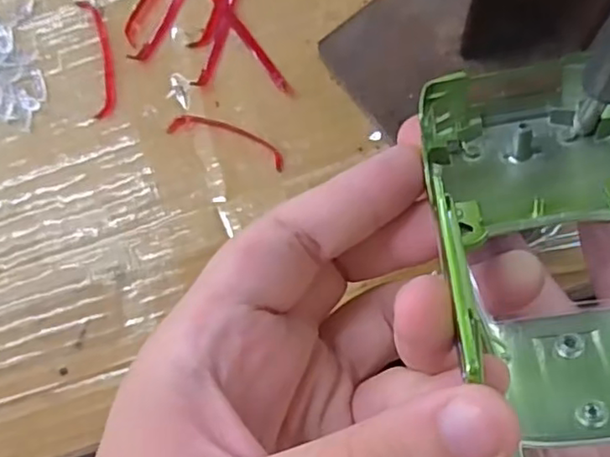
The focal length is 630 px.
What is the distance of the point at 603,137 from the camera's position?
0.535 ft

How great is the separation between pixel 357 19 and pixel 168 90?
0.075 metres

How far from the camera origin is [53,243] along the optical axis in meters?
0.242

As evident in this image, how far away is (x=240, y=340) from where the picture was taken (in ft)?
0.455

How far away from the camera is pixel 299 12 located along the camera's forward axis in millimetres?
248

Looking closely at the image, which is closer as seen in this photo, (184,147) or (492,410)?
(492,410)

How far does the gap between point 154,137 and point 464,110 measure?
12.4cm

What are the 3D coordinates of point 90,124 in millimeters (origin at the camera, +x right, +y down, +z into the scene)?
(-80, -37, 248)

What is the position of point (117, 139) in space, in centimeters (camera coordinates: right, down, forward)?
(-7.0, -3.2, 24.7)

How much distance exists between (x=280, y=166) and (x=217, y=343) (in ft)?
0.372

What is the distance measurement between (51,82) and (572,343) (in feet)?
0.688

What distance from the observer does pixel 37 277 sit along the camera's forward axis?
23.8cm

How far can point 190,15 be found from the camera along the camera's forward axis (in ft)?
0.824

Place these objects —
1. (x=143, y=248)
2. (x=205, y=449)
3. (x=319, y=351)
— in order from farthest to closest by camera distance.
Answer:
(x=143, y=248), (x=319, y=351), (x=205, y=449)

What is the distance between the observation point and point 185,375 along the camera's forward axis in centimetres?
13.2

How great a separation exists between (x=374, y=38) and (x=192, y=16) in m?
0.070

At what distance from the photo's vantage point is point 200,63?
248 millimetres

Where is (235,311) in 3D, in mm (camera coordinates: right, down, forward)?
(-15, 19, 141)

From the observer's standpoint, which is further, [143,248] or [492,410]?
[143,248]

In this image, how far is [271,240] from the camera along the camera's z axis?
6.01 inches

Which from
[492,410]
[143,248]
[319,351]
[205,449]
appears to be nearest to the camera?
[492,410]

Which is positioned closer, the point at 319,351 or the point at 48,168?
the point at 319,351

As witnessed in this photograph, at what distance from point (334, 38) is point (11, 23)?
12.4cm
